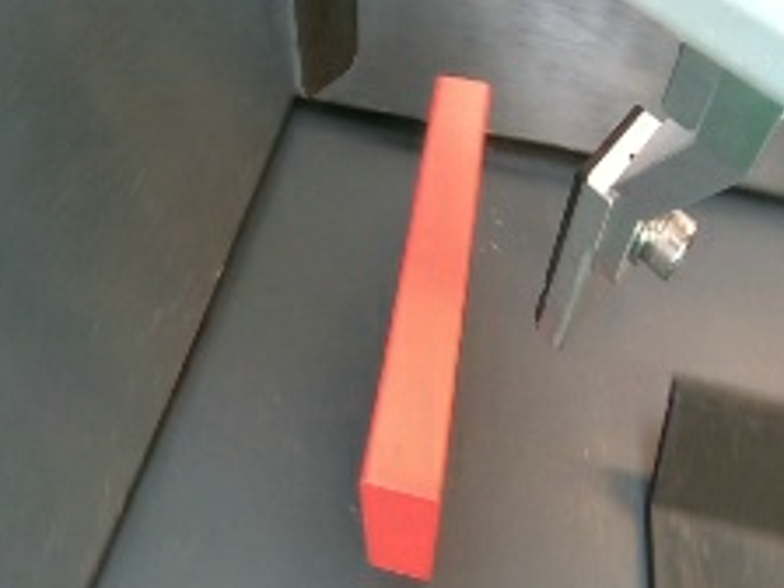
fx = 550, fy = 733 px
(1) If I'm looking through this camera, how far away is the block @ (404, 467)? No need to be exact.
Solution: 7 in
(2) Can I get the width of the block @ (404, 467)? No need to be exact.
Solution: 1 in
